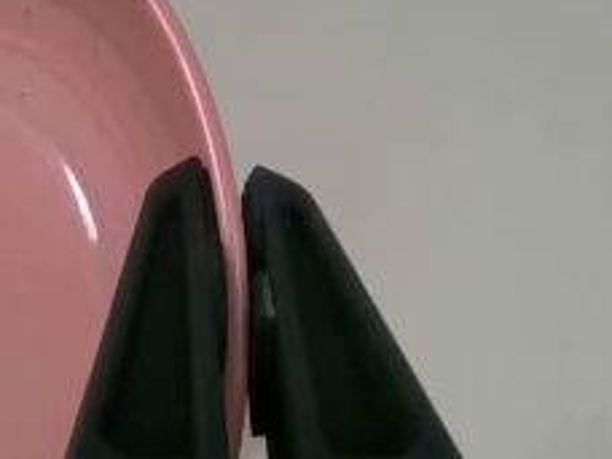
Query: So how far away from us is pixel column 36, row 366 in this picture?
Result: Approximately 143 millimetres.
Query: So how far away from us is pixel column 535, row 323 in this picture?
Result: Approximately 408 millimetres.
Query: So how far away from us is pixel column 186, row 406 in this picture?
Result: Approximately 84 millimetres.
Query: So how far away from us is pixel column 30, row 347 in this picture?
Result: Approximately 144 millimetres.
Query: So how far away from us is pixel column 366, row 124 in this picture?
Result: Approximately 550 millimetres.
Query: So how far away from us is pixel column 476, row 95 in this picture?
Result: Approximately 535 millimetres.
